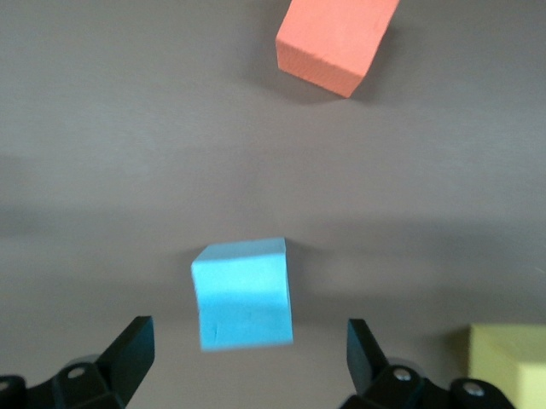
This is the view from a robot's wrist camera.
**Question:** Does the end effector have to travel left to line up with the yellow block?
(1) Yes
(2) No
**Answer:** 2

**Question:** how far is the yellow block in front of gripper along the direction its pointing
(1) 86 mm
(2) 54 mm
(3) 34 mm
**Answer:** 2

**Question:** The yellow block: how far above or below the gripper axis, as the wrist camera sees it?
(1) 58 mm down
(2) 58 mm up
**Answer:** 1

